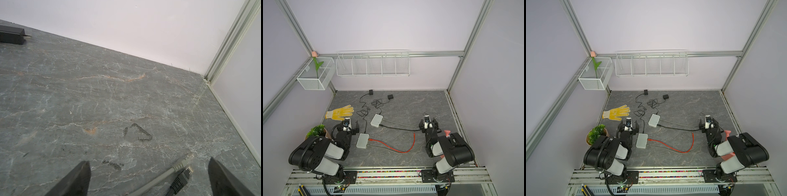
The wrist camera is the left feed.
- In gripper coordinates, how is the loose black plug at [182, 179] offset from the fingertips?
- Right by 4.6 cm, down by 10.1 cm, forward by 5.6 cm.
